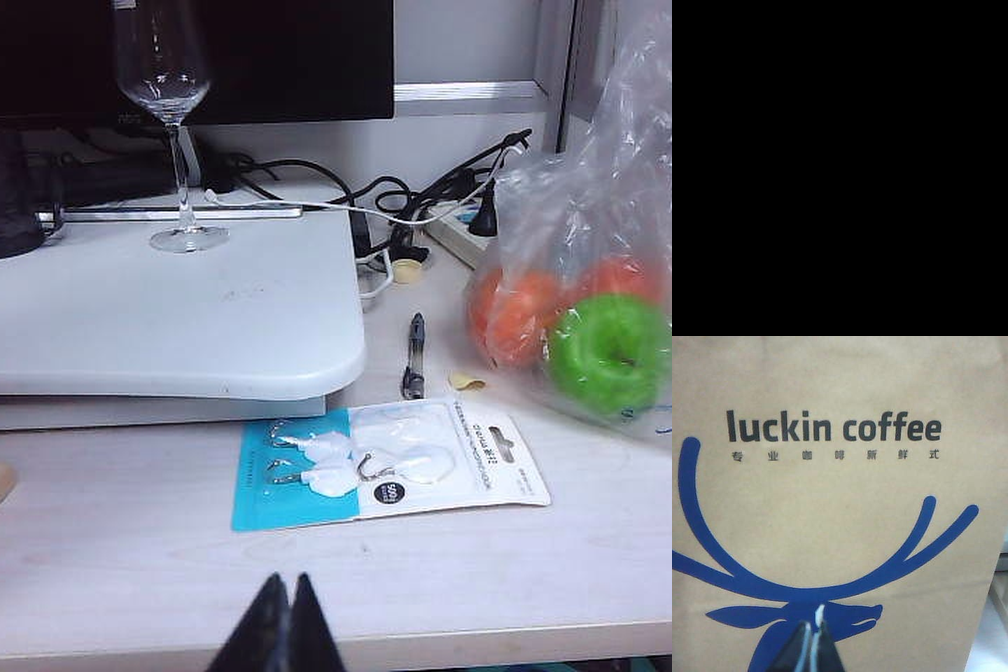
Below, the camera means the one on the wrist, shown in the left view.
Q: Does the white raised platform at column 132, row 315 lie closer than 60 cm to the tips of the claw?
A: yes
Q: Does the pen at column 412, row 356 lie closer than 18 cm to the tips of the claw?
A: no
